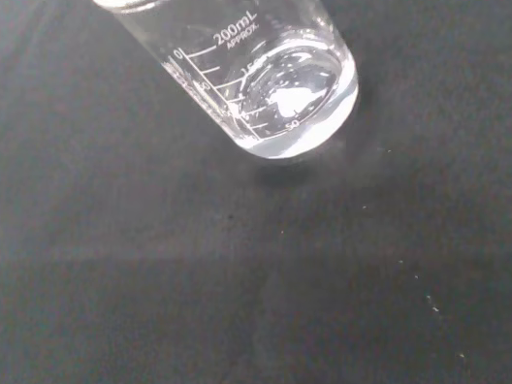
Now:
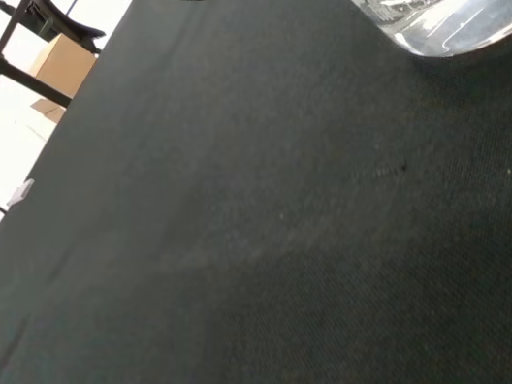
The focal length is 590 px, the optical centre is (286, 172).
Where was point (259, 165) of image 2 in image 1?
[130, 191]
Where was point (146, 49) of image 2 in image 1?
out of view
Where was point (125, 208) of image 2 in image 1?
out of view
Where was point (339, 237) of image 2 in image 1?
[193, 253]
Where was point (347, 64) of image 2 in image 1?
[196, 133]
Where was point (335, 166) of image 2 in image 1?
[189, 206]
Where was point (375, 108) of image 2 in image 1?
[216, 173]
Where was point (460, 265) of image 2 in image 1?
[259, 278]
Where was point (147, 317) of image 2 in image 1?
[39, 291]
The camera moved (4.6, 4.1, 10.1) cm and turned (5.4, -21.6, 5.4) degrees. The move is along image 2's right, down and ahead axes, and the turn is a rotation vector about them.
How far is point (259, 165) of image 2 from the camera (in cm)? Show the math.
Match in image 1: (130, 191)
Lens distortion: small
Without the rotation = (130, 191) rotated by (-5.4, 21.6, -5.4) degrees = (361, 250)
Shift in x = 361 - 259 = 102 px
Pixels from centre = 361 - 286 = 75 px
Depth = (focal length * move right - pixels from centre * move ahead) / shift = (590 * 4.6 - 75 * 10.1) / 102 = (2714 - 757.5) / 102 = 1956.5 / 102 = 19.2 cm
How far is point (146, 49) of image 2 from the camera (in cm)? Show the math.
Match in image 1: out of view, so can't triangulate
Depth by eye ≈ 42.4 cm
